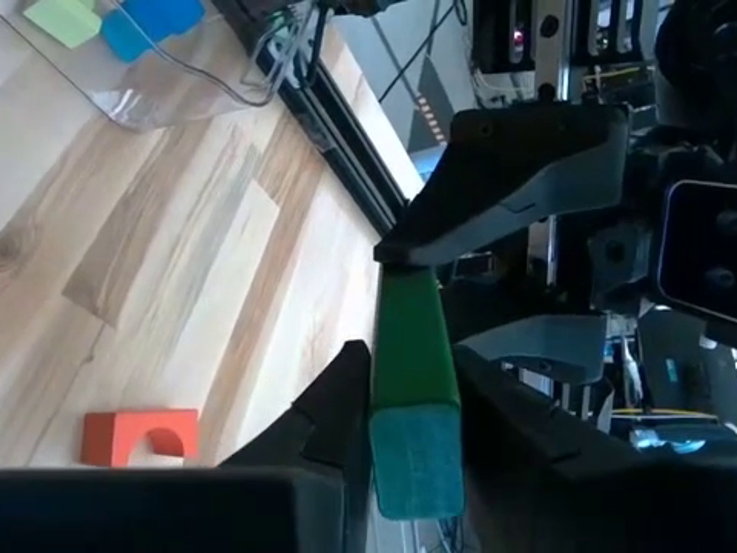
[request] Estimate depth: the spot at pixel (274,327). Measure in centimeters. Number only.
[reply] 44.7
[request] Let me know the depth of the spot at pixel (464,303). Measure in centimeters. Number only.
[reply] 17.2
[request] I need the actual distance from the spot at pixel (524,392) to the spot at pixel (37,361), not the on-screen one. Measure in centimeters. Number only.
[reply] 28.2
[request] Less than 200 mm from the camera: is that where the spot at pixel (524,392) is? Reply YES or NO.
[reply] YES
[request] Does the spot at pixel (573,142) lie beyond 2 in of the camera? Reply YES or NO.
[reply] YES
